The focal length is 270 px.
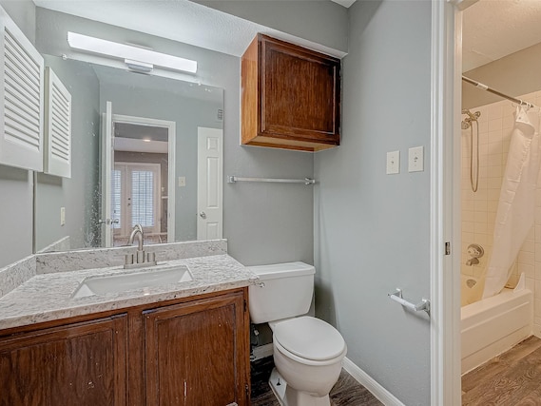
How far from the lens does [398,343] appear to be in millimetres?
1419

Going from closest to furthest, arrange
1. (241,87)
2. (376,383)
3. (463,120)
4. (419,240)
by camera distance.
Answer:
1. (419,240)
2. (376,383)
3. (241,87)
4. (463,120)

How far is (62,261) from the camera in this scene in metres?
1.43

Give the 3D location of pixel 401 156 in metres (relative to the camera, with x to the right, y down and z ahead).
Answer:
(0.70, -0.25, 1.39)

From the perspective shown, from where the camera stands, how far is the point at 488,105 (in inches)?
92.8

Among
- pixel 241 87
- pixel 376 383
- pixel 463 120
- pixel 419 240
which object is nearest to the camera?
pixel 419 240

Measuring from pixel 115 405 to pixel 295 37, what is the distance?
2.00m

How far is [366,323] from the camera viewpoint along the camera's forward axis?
1637 millimetres

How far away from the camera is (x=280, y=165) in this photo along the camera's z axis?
78.5 inches

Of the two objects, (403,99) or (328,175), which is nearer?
(403,99)

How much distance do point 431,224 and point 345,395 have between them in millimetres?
1133

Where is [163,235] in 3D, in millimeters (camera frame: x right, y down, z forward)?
(-657, 199, 1671)

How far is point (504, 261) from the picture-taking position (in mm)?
2028

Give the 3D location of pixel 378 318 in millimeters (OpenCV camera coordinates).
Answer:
(638, 673, 1546)

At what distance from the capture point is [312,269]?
183 centimetres

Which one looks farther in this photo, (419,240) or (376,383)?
(376,383)

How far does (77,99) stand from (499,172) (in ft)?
10.4

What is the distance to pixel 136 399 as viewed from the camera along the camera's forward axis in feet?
3.51

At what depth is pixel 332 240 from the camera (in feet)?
6.37

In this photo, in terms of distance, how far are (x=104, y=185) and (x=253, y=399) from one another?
4.92 feet

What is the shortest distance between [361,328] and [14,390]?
162cm

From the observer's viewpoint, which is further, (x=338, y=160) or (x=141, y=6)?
(x=338, y=160)

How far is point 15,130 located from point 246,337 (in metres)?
1.30
